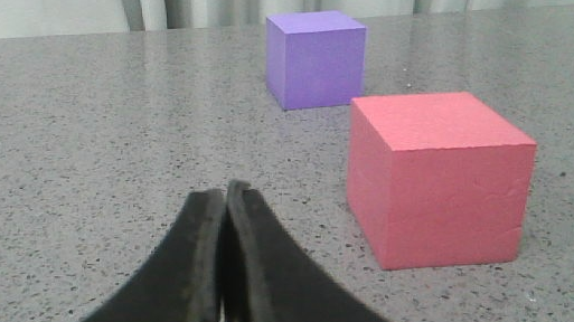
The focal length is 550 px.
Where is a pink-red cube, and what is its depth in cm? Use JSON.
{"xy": [436, 178], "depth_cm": 22.6}
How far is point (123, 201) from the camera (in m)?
0.299
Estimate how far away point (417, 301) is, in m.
0.223
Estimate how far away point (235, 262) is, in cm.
9.8
